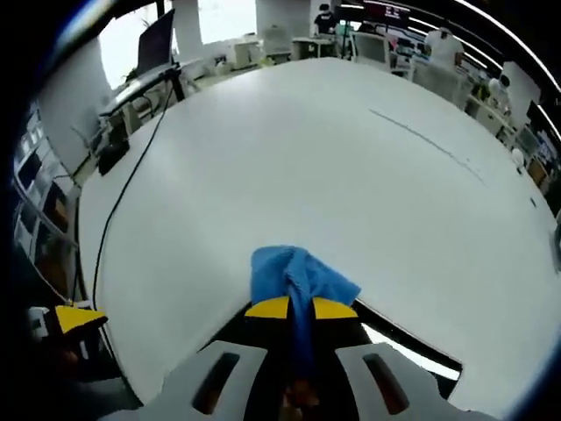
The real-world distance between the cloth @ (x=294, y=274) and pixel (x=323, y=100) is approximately 36.4cm.
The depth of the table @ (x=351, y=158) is 22.6cm.
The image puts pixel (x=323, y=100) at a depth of 33.5cm.
